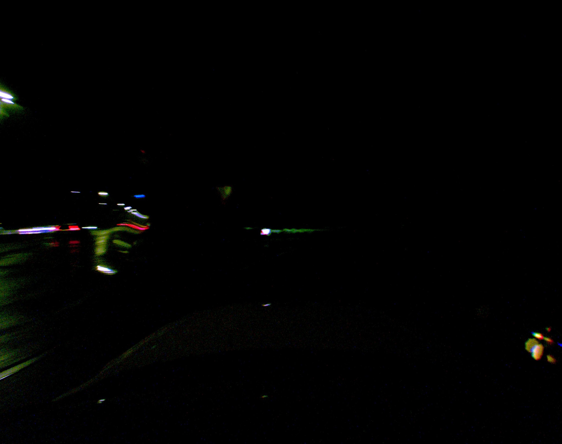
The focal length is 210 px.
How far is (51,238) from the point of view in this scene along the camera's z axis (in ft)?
64.5

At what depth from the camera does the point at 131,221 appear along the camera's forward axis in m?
39.2

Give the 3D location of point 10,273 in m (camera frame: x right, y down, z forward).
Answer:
(-8.51, 1.62, 6.52)

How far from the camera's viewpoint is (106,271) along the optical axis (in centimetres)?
644

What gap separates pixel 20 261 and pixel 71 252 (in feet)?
8.20

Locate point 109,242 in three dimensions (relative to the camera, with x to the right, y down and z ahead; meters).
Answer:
(-4.51, 0.55, 5.41)

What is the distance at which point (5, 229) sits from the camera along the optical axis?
2154 cm

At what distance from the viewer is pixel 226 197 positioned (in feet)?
29.9

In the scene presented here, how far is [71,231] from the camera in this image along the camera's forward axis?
807 inches

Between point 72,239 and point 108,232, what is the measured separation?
2194 centimetres

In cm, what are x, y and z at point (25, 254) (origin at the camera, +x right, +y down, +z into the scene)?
(-1253, 163, 1017)

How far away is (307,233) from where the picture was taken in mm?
20705

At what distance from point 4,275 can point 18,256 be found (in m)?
5.37

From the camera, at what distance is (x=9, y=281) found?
5531 mm

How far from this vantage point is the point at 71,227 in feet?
67.6
